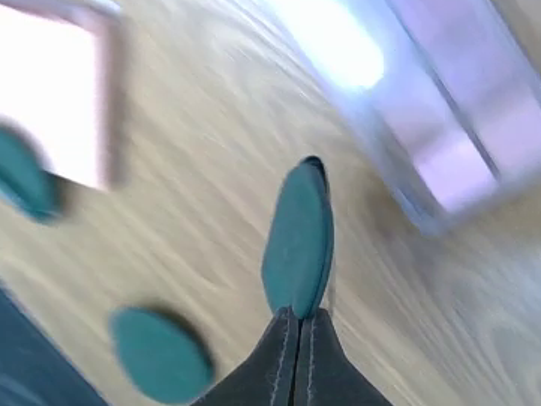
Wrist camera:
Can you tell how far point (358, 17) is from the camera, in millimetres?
176

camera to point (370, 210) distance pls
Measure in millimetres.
196

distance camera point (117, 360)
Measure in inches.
11.2

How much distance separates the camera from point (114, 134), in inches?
9.4

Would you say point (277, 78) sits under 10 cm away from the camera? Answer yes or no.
No.

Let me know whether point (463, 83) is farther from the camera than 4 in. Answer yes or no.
Yes.

